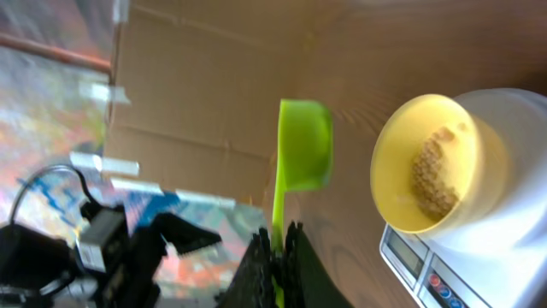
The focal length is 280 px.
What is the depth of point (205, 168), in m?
1.057
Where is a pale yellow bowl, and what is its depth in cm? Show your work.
Position in the image: (432, 111)
Endpoints: (392, 227), (473, 119)
Size in the image = √((473 − 392)² + (227 − 119)²) = 135 px
Actual size ≈ 11.1 cm
Depth = focal length × actual size ÷ size in the image = 280 × 11.1 ÷ 135 = 23.0 cm
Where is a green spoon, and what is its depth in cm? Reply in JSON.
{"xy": [304, 133], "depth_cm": 10.9}
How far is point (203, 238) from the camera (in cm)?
34.1
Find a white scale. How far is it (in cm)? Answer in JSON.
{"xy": [473, 268], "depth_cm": 22.9}
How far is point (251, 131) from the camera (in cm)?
103.0
